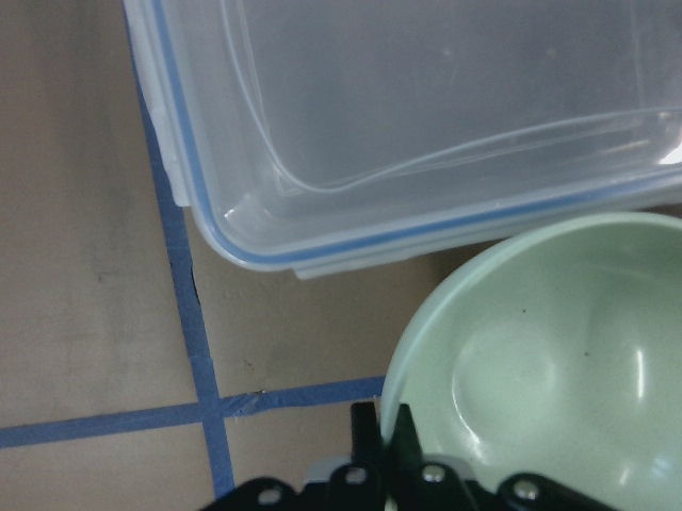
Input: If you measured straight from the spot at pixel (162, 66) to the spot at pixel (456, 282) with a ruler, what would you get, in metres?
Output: 0.110 m.
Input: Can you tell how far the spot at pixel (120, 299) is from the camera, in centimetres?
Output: 22.0 cm.
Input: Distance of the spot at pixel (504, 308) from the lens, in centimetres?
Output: 17.8 cm.
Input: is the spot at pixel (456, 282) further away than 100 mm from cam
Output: Yes.
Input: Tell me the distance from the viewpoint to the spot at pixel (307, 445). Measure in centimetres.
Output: 23.4 cm.
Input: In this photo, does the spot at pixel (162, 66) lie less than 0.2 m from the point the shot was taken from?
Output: Yes.
